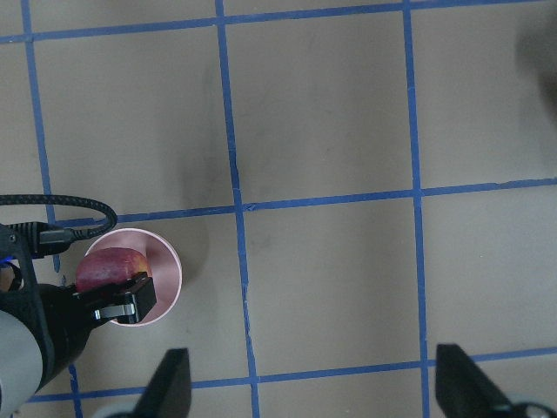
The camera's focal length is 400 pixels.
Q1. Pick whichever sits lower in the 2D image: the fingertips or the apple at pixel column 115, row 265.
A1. the fingertips

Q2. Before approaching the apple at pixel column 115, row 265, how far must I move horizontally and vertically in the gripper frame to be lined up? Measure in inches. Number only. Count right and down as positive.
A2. -7.0, 0.8

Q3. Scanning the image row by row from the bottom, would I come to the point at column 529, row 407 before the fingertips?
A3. yes

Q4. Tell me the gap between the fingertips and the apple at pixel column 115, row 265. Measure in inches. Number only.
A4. 11.7

